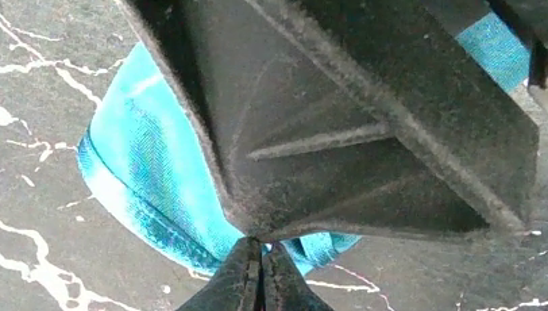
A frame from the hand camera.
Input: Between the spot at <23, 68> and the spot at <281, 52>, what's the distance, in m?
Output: 0.127 meters.
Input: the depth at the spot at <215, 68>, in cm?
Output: 10.0 centimeters.
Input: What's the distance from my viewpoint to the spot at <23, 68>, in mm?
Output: 188 millimeters.
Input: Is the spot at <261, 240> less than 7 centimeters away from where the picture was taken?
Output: No.
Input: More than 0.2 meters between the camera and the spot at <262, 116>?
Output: No.
